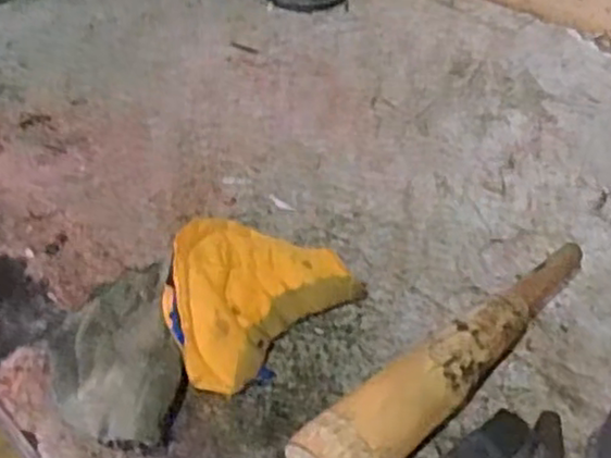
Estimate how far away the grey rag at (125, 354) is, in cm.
51.6
